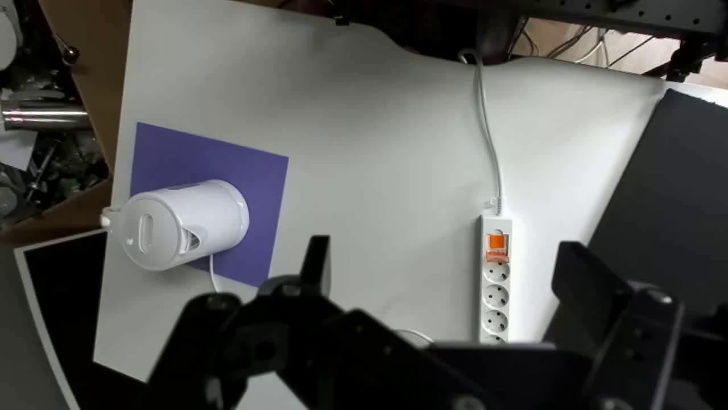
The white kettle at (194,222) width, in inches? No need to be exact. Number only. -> 5
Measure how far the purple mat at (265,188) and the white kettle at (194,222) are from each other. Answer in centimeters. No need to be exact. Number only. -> 16
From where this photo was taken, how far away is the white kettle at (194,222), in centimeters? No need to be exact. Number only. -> 64
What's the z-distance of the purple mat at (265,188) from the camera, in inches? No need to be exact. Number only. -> 31
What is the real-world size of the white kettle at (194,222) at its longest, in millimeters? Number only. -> 216
